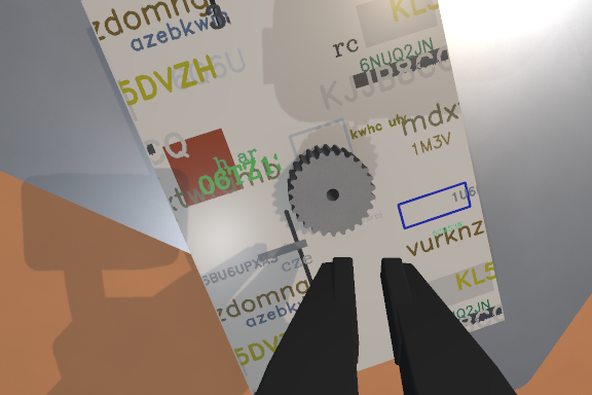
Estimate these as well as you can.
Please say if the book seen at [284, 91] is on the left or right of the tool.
left

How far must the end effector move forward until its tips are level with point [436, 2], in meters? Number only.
0.10

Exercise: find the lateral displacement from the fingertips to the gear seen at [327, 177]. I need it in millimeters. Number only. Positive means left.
12

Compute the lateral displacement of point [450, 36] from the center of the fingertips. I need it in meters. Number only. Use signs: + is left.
-0.05

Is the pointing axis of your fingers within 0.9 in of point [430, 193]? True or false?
False.

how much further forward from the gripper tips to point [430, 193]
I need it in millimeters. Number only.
84

